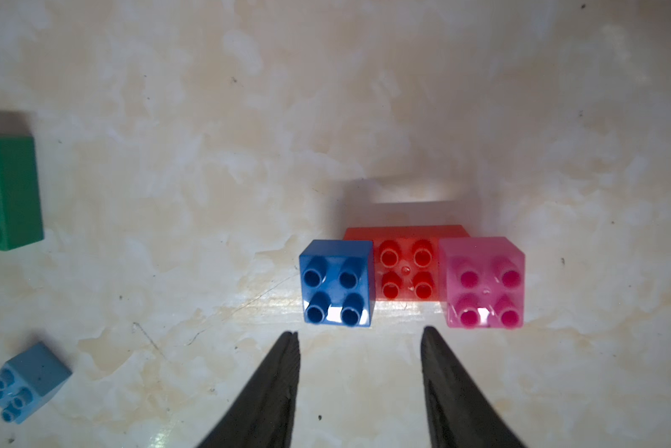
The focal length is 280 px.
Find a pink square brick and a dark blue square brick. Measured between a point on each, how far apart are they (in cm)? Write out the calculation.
Pink square brick: pixel (482, 263), depth: about 12.0 cm
Dark blue square brick: pixel (336, 263), depth: about 12.7 cm
Difference in the image plane: about 6.2 cm
Depth difference = 12.7 - 12.0 = 0.7 cm
Straight-line distance = sqrt(difference in the image plane^2 + depth difference^2) = sqrt(6.2^2 + 0.7^2) = 6.2 cm
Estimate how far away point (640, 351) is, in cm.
15.8
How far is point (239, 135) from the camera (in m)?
0.164
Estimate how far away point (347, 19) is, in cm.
14.9
